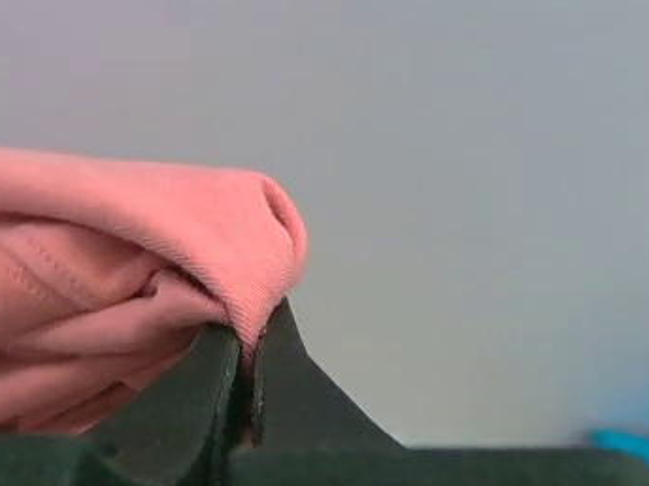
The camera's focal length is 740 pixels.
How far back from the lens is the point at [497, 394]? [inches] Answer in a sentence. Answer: The depth is 29.4 inches.
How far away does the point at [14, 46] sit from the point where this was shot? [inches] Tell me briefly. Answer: Around 14.8 inches.
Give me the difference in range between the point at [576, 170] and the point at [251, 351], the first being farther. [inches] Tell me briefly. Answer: Approximately 17.2 inches.
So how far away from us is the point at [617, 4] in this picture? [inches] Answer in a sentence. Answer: The depth is 18.0 inches.
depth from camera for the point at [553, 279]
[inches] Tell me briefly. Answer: 25.2 inches from the camera.
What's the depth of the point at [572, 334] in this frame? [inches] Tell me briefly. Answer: Roughly 27.8 inches.
